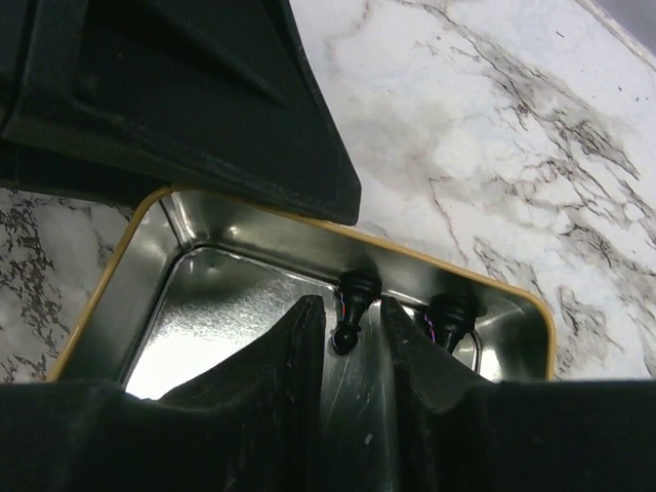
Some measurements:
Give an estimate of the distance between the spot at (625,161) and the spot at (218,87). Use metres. 0.207m
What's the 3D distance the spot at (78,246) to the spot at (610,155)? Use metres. 0.234m
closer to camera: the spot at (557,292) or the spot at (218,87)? the spot at (218,87)
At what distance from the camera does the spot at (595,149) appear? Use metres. 0.208m
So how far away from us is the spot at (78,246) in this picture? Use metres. 0.157m
